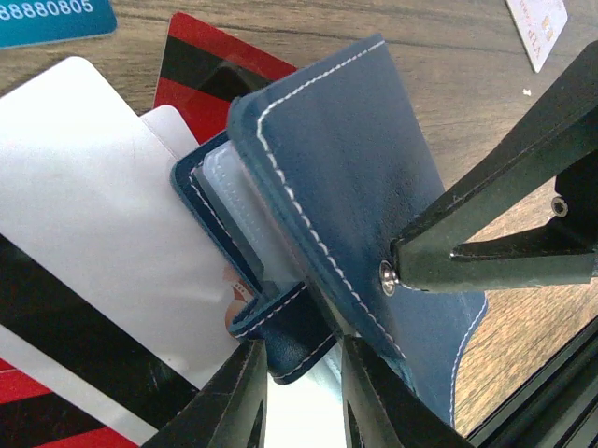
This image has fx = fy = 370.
### The gripper must shift which way to line up with the blue numbered card near [32, 22], left or right?
It's left for the blue numbered card near [32, 22].

### What's the offset between my fingertips and the white card near [92, 207], per axis of my own frame?
It's 4.8 cm left, 4.1 cm up and 0.5 cm forward.

### how much further does the gripper need to advance to be level with the blue numbered card near [32, 22]
Estimated 1.5 cm.

